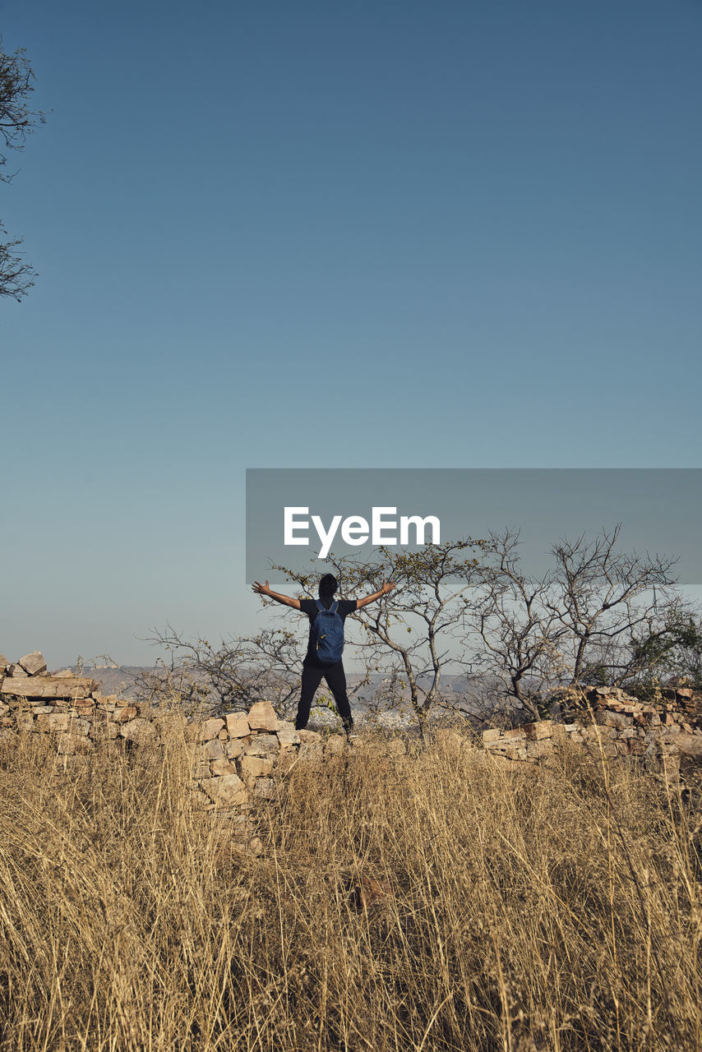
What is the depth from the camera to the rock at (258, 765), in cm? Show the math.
Edge pixels: (239, 762), (273, 767)
Actual size across the view ≈ 41.0 cm
Apparent size = sqrt((273 - 239)^2 + (767 - 762)^2) = 34 px
Focal length ≈ 630 px
Distance = focal length * actual size / apparent size = 630 * 41.0 / 34 = 759.7 cm
